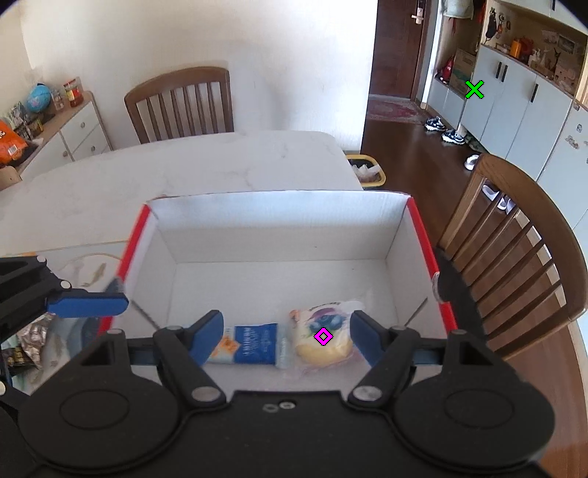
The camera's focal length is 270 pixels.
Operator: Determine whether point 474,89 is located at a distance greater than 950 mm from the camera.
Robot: Yes
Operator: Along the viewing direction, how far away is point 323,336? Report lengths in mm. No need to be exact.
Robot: 238 mm
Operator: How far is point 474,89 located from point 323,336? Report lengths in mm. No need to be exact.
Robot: 2390 mm
